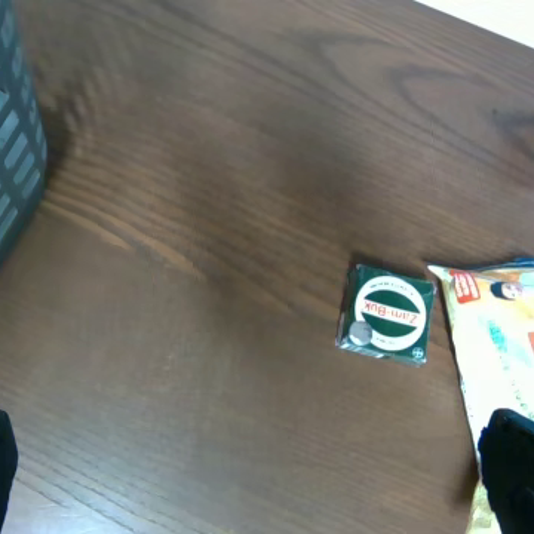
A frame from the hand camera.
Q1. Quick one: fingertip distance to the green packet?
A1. About 28.4 cm

